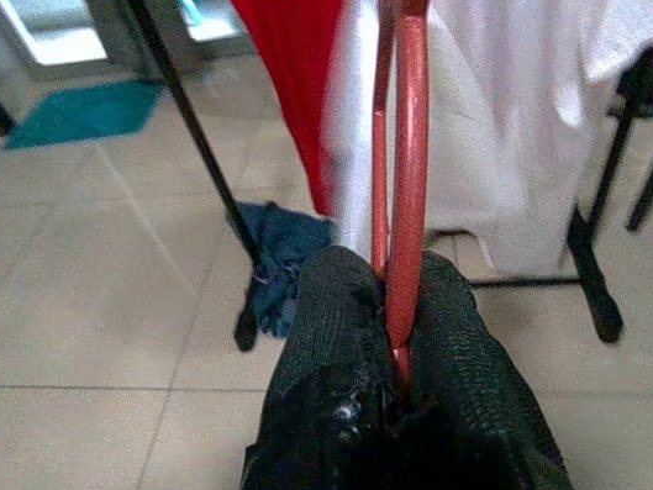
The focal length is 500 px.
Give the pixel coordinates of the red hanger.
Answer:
[405, 138]

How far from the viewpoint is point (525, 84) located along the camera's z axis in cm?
65.8

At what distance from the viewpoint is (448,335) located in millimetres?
66

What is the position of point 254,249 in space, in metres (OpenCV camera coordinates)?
(-0.150, 0.010, 1.055)

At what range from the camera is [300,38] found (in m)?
0.634

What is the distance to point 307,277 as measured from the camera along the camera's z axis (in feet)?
0.273

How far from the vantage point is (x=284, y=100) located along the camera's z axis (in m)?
0.774

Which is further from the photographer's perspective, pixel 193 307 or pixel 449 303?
pixel 193 307

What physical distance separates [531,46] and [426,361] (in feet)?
2.167

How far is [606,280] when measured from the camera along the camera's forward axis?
92.5cm

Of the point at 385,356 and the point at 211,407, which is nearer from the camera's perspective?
the point at 385,356

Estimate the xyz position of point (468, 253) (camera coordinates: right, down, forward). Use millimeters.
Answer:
(295, 18, 1025)

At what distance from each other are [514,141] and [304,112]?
0.322 meters

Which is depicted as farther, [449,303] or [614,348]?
[614,348]

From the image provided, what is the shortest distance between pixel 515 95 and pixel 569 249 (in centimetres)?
40.8

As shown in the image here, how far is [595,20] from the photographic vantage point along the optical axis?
0.501m

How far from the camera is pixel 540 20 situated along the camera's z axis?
58.3cm
